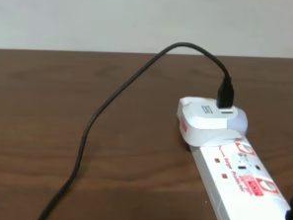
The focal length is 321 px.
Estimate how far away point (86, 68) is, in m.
0.555
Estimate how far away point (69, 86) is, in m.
0.496
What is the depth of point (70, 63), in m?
0.567
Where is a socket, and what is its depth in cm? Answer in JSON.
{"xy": [239, 183], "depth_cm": 29.8}
